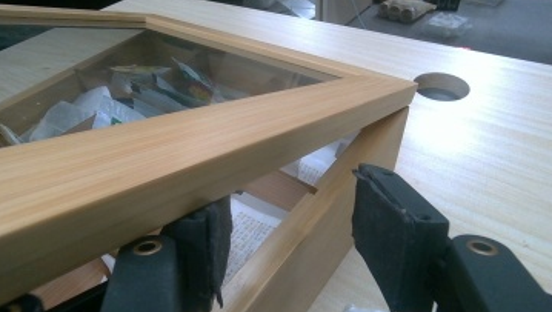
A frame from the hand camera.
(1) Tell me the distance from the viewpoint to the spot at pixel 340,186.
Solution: 146 mm
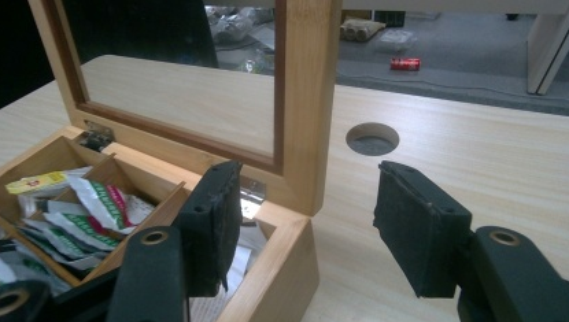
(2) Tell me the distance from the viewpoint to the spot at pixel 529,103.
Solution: 1233 mm
